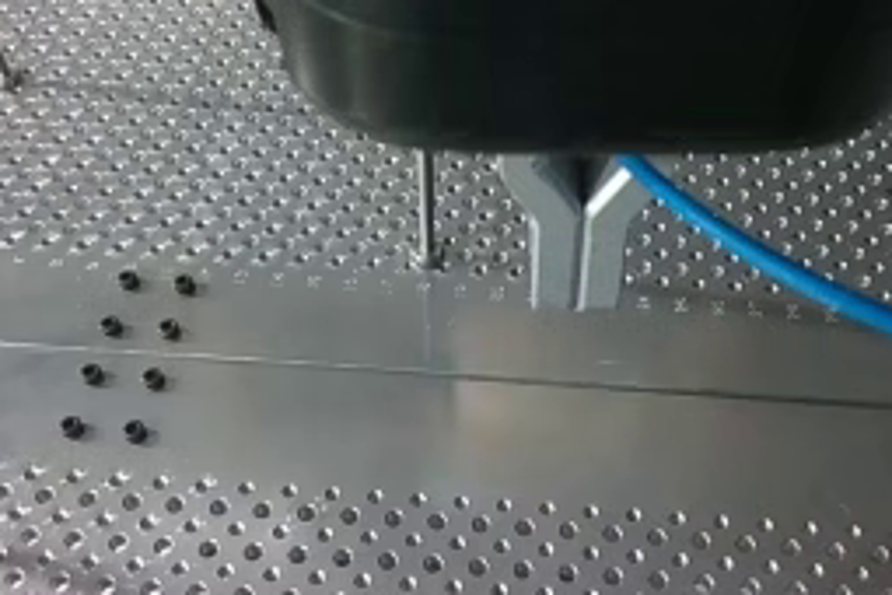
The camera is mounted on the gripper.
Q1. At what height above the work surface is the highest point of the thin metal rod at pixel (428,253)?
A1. About 0.064 meters.

